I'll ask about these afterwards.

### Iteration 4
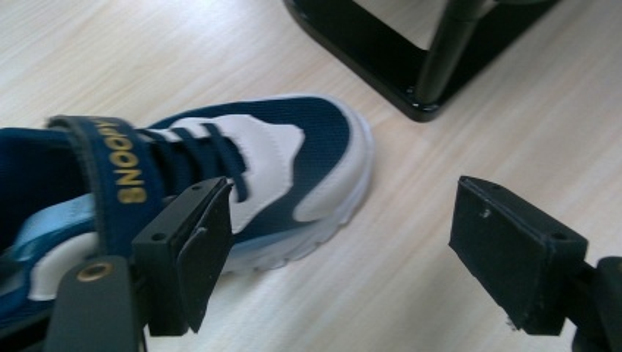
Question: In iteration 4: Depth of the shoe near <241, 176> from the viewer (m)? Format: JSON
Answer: {"result_m": 0.141}

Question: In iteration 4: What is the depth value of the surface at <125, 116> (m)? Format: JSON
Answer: {"result_m": 0.219}


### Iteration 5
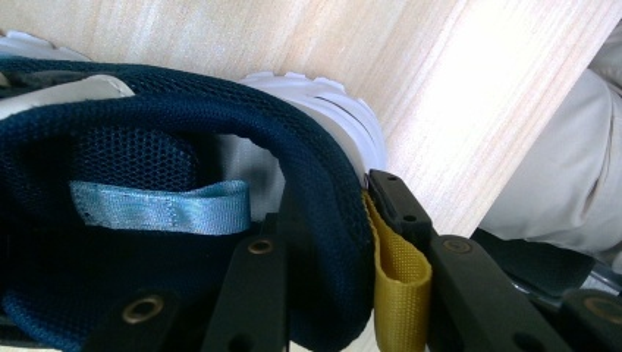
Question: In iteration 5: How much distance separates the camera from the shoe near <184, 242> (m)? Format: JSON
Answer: {"result_m": 0.110}


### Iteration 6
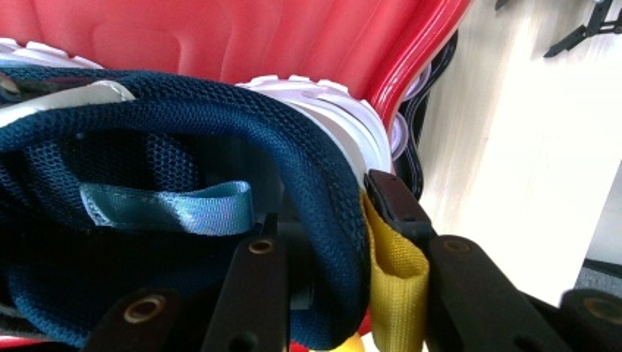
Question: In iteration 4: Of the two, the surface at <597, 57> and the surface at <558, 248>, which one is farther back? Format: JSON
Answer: {"result": "surface at <597, 57>"}

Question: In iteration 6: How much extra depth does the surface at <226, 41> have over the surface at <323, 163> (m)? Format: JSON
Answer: {"result_m": 0.069}

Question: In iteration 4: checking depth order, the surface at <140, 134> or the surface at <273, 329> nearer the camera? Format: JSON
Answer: {"result": "surface at <140, 134>"}

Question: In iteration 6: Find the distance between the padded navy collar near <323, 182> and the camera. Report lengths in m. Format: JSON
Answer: {"result_m": 0.080}

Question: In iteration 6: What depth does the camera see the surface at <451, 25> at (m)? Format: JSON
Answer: {"result_m": 0.150}

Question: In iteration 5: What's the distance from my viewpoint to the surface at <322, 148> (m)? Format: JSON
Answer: {"result_m": 0.084}

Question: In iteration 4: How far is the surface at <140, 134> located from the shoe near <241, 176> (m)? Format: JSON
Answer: {"result_m": 0.044}

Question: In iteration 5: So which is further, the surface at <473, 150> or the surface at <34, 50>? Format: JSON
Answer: {"result": "surface at <473, 150>"}

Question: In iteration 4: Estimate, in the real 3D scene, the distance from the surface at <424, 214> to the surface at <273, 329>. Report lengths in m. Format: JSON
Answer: {"result_m": 0.107}

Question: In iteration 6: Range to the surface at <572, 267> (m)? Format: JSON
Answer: {"result_m": 0.425}

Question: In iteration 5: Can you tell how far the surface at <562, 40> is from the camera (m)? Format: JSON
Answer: {"result_m": 0.169}

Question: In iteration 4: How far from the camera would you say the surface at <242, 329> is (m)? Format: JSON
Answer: {"result_m": 0.171}

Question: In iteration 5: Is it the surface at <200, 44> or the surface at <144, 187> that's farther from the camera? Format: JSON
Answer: {"result": "surface at <200, 44>"}

